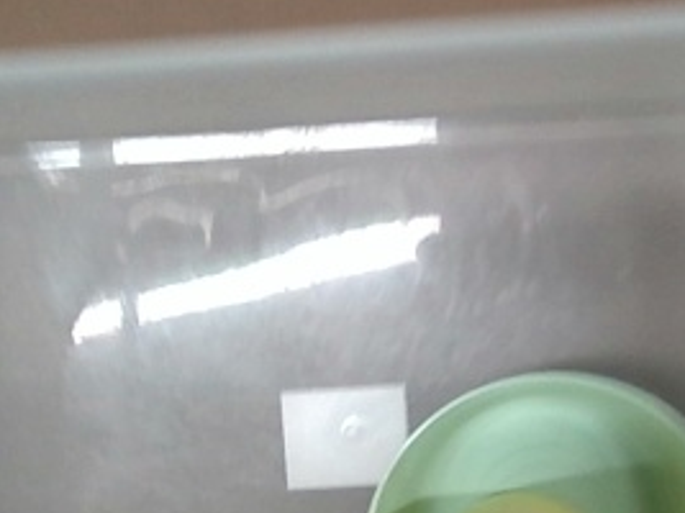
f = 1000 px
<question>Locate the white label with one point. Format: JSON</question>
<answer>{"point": [347, 434]}</answer>
